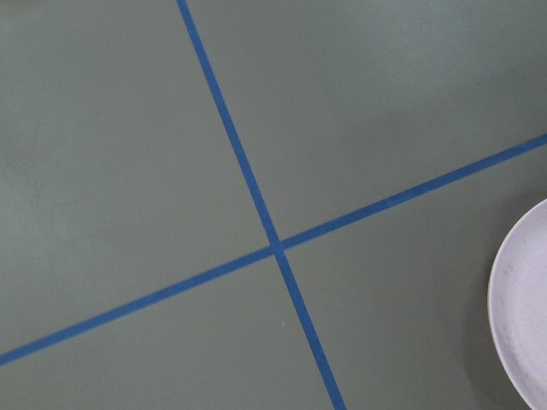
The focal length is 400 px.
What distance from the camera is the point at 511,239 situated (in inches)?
13.79

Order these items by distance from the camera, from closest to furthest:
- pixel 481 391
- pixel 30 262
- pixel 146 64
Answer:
pixel 481 391 < pixel 30 262 < pixel 146 64

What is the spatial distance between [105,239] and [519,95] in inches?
17.60

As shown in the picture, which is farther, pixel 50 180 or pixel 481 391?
pixel 50 180

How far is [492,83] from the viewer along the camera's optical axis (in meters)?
0.414

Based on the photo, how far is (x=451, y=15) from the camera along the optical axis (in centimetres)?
43.4

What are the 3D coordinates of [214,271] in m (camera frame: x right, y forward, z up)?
(-0.058, 0.385, -0.062)

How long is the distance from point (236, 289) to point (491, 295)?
0.737 ft

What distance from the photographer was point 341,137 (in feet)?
1.342

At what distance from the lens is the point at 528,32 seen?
1.393 feet

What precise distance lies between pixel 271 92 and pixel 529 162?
0.884 ft

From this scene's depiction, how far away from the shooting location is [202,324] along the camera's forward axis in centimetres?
37.4

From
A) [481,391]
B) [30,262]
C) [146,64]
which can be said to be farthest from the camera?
[146,64]

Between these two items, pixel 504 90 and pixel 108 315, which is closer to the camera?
pixel 108 315

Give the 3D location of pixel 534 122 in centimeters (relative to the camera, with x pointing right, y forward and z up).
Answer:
(26.4, 40.2, 8.6)

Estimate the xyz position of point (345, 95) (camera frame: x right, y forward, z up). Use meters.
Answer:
(0.076, 0.420, 0.118)

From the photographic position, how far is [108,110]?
1.408ft

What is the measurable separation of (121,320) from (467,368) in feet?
1.053

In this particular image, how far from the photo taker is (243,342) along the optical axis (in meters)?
0.369

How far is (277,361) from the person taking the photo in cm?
36.3

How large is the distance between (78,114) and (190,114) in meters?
0.123

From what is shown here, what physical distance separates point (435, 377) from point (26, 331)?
38.5 cm

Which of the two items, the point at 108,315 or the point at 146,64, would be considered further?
the point at 146,64
